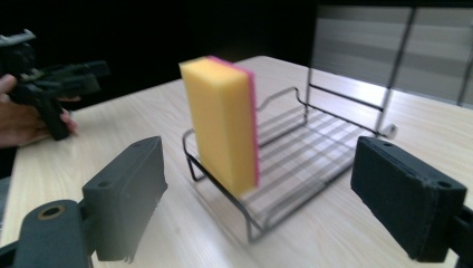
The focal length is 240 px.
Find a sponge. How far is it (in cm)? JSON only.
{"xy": [219, 83], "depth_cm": 16.2}
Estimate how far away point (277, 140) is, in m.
0.346
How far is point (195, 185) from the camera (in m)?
0.285
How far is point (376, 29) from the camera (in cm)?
126.0
